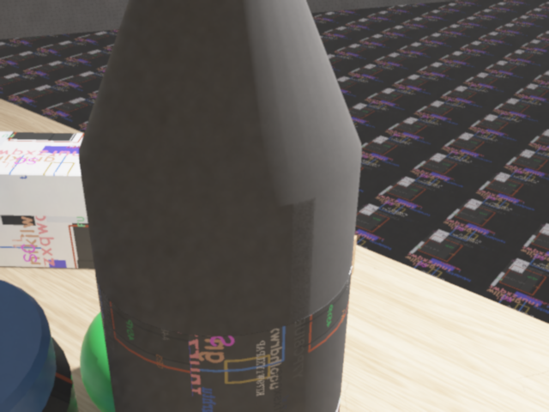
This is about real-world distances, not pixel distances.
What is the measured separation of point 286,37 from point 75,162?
0.30 metres

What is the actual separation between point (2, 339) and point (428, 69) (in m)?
2.66

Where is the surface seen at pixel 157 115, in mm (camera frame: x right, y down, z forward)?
(-26, -20, 151)

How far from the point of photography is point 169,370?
0.18 m

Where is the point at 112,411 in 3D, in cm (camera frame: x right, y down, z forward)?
(-7.4, 9.3, 30.7)

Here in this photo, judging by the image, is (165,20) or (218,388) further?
(218,388)

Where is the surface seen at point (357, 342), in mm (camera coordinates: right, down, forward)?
(48, 79, 392)

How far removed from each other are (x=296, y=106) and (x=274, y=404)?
0.08 m

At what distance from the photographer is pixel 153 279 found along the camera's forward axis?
0.539 ft

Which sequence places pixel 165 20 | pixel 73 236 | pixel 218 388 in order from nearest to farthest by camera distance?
pixel 165 20
pixel 218 388
pixel 73 236

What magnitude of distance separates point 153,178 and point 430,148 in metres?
1.98

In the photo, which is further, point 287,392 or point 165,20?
point 287,392

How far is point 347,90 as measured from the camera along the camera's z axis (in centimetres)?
247.4

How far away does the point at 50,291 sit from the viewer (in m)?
0.43

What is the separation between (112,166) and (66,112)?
2.22 m

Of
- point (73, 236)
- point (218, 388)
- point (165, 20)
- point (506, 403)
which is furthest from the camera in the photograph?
point (73, 236)

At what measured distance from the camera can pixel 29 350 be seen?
0.596ft

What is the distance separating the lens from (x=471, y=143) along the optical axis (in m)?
2.09

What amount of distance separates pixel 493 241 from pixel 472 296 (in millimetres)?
1243

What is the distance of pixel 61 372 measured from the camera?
0.20m

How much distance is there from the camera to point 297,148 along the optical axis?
156mm

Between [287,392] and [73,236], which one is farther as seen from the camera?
[73,236]

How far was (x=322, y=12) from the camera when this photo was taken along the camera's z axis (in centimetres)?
344.4
